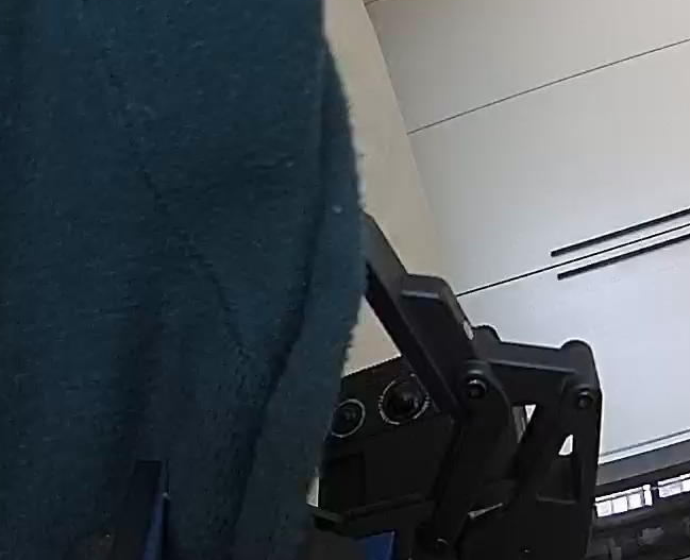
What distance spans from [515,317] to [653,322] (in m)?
0.381

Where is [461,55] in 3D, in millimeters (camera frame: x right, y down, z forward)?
(369, -664, 1859)

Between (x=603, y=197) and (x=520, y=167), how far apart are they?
0.806 ft

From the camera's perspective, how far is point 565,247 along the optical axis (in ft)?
5.511

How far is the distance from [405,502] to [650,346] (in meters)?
1.574

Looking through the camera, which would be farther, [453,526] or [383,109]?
[383,109]

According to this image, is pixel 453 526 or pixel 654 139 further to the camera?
pixel 654 139

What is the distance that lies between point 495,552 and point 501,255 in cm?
158.1

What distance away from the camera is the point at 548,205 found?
1.708 m

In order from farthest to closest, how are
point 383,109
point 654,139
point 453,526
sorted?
point 654,139
point 383,109
point 453,526

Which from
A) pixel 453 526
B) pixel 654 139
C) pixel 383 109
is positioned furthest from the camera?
pixel 654 139

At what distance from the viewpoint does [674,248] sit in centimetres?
157.6

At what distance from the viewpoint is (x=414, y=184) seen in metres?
1.013

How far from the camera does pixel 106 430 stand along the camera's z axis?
4.14 inches

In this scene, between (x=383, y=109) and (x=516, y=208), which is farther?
(x=516, y=208)

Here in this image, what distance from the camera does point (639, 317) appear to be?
5.207 ft

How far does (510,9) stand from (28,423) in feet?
6.557

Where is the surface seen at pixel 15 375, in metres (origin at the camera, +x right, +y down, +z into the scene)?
(-0.057, 0.017, 0.103)

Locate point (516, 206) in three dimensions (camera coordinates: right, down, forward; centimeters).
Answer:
(47.4, -20.0, 174.3)

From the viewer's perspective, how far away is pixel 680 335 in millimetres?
1544

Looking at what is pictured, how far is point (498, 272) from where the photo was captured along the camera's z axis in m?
1.736

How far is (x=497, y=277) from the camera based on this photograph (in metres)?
1.734

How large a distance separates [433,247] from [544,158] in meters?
0.883
